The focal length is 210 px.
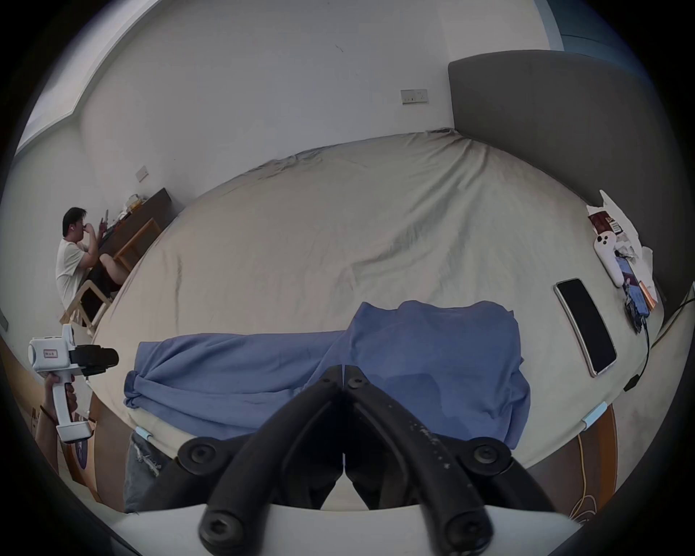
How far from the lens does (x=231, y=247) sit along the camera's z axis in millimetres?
482

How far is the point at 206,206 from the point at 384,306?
114.7 centimetres

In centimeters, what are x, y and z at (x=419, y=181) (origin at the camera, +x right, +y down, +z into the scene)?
(19.8, -26.9, 50.9)

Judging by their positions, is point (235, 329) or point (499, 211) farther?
point (499, 211)

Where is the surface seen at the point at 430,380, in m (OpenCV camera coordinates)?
(0.077, 0.096, 0.168)

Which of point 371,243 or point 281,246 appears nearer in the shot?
point 371,243

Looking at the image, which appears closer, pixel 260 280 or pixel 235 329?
pixel 235 329

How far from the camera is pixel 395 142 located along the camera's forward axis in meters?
0.904

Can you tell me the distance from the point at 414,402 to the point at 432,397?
17mm

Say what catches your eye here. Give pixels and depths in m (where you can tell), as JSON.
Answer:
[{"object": "beige sheet", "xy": [338, 233], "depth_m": 0.405}, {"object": "blue shirt", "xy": [433, 357]}, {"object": "padded grey headboard", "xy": [556, 124]}, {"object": "dark phone", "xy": [584, 325]}]

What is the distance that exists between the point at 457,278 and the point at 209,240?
2.232ft

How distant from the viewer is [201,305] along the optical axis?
1.149 feet

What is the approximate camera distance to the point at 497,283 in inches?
9.79

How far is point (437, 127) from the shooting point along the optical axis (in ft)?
3.419

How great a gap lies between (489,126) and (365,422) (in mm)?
1213

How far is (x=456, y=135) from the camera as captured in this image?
0.895 meters

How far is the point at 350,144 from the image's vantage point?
1045mm

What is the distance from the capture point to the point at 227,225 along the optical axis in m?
0.601
